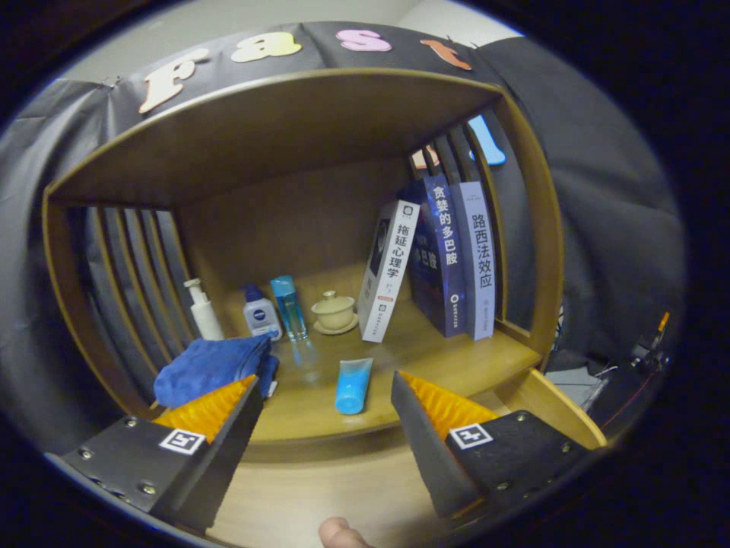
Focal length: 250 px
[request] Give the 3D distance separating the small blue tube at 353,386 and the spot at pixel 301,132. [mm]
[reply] Roughly 362 mm.
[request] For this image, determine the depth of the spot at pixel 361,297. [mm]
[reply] Roughly 502 mm.
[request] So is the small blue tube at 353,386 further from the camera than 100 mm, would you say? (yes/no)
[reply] Yes.
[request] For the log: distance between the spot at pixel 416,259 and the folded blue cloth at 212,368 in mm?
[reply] Roughly 386 mm.
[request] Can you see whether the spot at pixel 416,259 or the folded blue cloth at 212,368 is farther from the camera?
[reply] The spot at pixel 416,259.
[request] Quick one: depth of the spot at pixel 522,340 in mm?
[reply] Roughly 296 mm.
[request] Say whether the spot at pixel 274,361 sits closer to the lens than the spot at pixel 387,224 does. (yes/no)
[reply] Yes.
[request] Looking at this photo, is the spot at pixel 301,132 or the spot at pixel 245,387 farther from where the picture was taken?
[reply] The spot at pixel 301,132.
